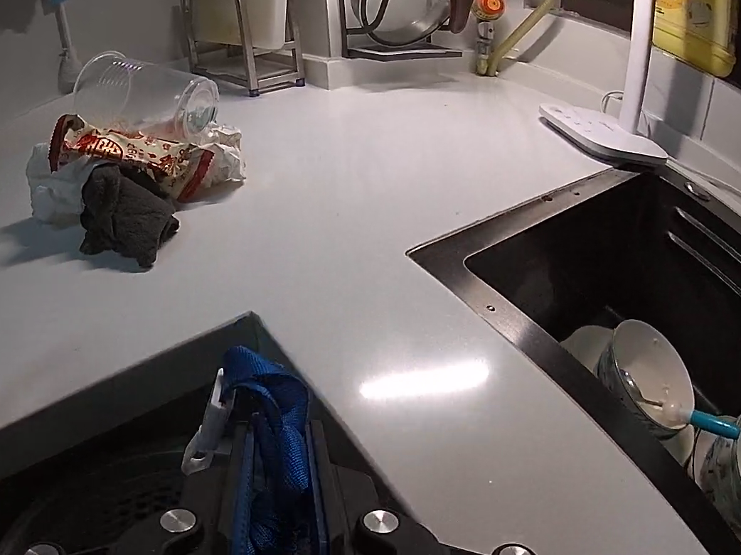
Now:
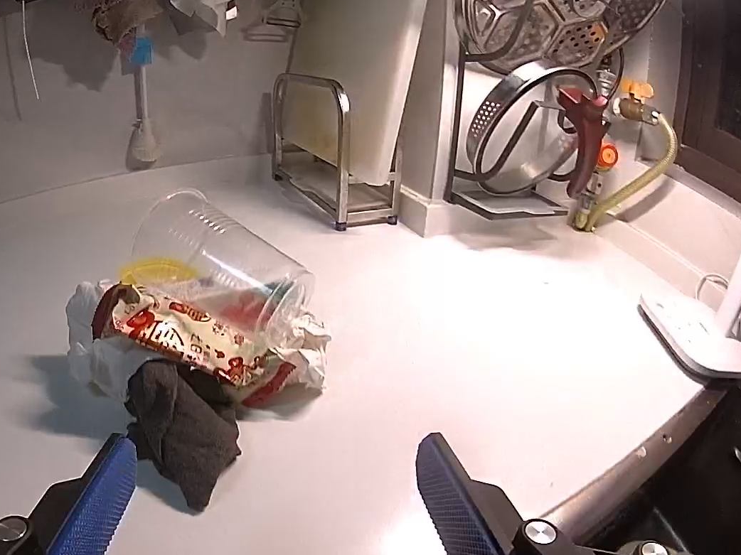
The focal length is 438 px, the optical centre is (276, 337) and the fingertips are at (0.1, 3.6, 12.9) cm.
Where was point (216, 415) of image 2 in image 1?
[154, 195]
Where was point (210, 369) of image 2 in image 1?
[145, 163]
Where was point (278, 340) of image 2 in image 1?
[197, 139]
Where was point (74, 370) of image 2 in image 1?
[37, 210]
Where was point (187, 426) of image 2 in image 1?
[130, 202]
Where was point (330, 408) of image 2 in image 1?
[252, 194]
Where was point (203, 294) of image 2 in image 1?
[136, 128]
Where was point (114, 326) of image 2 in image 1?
[67, 147]
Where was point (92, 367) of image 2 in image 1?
[52, 197]
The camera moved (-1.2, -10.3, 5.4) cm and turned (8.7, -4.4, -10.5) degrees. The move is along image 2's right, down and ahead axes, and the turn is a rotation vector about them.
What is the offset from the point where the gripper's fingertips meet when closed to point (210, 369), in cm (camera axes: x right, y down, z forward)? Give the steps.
Same point in image 1: (145, 163)
Lens distortion: too large to triangulate
Estimated depth ≈ 23.2 cm
Right of the camera = (x − centre x) × depth ÷ focal length = (210 − 276) × 23.2 ÷ 438 = -3.5 cm
Down from the camera = (y − centre y) × depth ÷ focal length = (369 − 337) × 23.2 ÷ 438 = 1.7 cm
Offset = (right, down, depth) − fingertips = (-3.5, 1.7, 23.2) − (0.1, 3.6, 12.9) = (-3.6, -1.9, 10.3) cm
Between the fingers? no
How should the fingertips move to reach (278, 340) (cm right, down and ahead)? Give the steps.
Same point in image 1: (197, 139)
Lens distortion: too large to triangulate
Estimated depth ≈ 25.0 cm
Right of the camera = (x − centre x) × depth ÷ focal length = (278 − 276) × 25.0 ÷ 438 = 0.1 cm
Down from the camera = (y − centre y) × depth ÷ focal length = (340 − 337) × 25.0 ÷ 438 = 0.2 cm
Offset = (right, down, depth) − fingertips = (0.1, 0.2, 25.0) − (0.1, 3.6, 12.9) = (0.0, -3.4, 12.1) cm
Between the fingers? no
